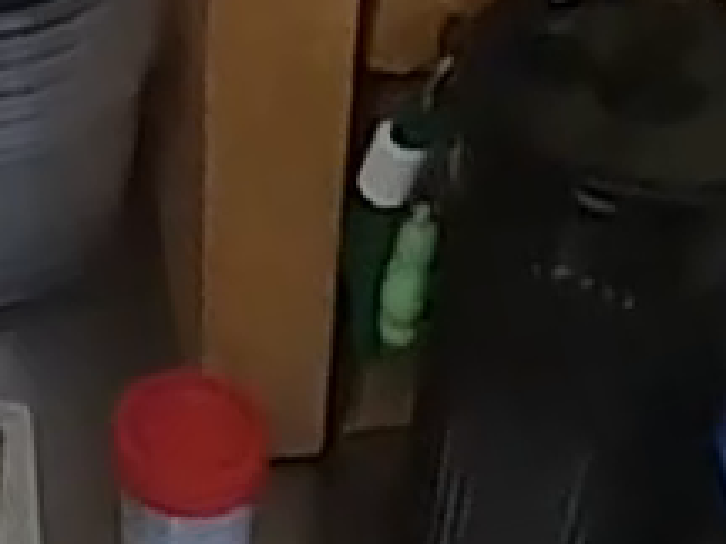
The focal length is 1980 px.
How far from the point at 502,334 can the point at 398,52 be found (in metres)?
0.081

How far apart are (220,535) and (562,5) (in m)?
0.184

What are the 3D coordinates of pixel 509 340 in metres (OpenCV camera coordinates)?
(0.038, 0.018, 0.537)

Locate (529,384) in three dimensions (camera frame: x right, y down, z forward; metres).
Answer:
(0.044, 0.030, 0.547)

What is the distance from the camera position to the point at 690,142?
0.473 m

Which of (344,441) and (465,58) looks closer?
(465,58)

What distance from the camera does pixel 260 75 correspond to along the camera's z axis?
0.515m

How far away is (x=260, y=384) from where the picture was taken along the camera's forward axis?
59.0 centimetres

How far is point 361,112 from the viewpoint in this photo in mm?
531

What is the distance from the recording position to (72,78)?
0.622 metres

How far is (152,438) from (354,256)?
7.5 cm

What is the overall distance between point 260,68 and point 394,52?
0.117 feet

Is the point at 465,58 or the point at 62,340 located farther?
the point at 62,340

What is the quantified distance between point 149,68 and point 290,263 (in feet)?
0.348

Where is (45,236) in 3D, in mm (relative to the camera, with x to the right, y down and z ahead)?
(-107, -12, 663)

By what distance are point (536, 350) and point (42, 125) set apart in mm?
187

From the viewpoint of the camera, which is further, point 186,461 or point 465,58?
point 186,461

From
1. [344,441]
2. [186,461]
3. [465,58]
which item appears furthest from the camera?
[344,441]

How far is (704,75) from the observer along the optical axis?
1.554 feet

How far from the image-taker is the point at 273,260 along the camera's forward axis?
0.560m

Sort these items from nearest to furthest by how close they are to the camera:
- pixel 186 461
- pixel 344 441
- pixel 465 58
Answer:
pixel 465 58 → pixel 186 461 → pixel 344 441

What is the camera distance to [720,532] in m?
0.552

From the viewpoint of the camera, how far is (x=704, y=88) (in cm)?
47.4
